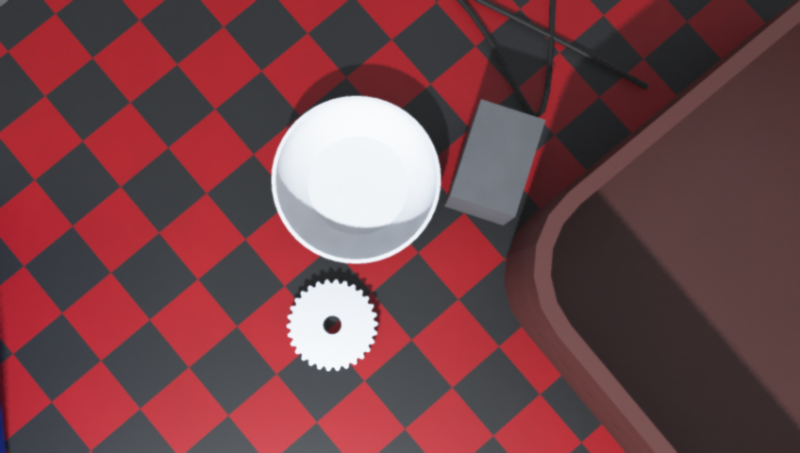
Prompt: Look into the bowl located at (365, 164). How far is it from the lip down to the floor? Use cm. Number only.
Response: 2.3

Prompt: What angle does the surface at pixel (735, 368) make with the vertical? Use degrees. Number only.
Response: 90

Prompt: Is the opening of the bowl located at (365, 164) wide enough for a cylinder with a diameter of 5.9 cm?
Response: Yes.

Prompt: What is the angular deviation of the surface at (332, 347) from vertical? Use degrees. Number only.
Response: 90

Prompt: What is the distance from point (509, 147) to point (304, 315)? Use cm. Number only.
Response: 15.1

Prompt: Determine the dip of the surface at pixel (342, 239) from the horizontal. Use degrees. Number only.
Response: 35

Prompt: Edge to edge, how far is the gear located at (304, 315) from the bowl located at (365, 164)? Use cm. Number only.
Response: 1.4

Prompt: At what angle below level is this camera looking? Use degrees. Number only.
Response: 84

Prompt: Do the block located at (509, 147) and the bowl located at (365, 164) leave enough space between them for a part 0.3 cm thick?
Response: Yes.

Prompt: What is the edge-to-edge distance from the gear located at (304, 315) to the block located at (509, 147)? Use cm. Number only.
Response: 7.0

